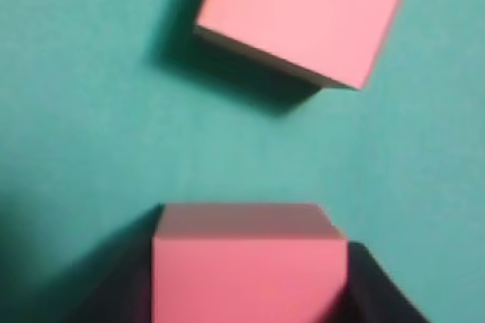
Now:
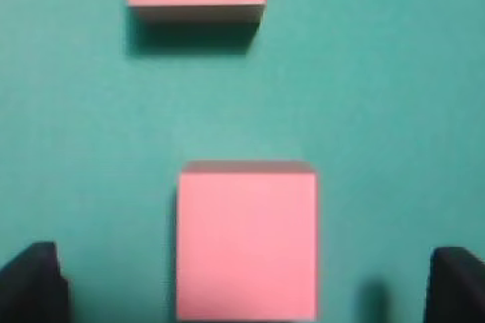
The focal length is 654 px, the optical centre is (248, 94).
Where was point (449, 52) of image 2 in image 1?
out of view
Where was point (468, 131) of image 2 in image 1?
out of view
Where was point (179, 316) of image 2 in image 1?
out of view
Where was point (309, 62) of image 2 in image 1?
out of view
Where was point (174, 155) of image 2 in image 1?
out of view
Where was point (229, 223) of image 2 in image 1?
out of view
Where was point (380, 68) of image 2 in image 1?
out of view
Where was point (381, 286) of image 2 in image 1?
out of view
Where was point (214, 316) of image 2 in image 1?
out of view
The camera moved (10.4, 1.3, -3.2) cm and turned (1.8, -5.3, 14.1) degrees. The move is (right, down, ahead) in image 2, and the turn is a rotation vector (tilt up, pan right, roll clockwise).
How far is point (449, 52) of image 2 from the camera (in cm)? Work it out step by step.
Same point in image 1: out of view, so can't triangulate
Estimated depth ≈ 17.5 cm
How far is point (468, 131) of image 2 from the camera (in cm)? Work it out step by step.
Same point in image 1: out of view, so can't triangulate
Estimated depth ≈ 17.4 cm
